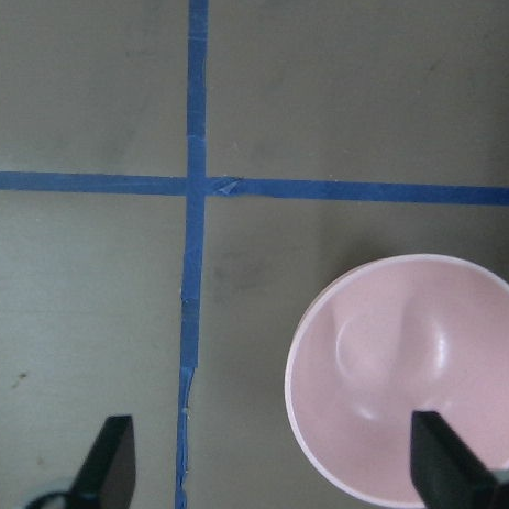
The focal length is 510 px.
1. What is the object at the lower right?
It is a smooth pale pink bowl, partly cut off by the picture's edge.
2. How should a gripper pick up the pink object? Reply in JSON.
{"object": "pink bowl", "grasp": "pinch the rim with one finger inside and one outside", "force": "gentle", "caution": "keep it level while lifting"}
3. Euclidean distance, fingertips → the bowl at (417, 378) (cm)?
About 15.4 cm.
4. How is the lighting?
The lighting is soft and rather dim, with a few gentle highlights on shiny surfaces.
